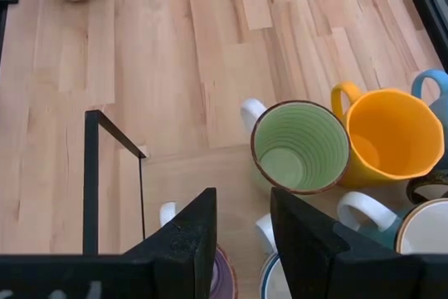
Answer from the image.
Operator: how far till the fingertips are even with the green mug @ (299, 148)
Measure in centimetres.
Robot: 20.6 centimetres
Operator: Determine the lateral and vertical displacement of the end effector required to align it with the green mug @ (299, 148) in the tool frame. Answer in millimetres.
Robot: right 83 millimetres, down 53 millimetres
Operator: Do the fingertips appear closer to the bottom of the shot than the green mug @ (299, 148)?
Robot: yes
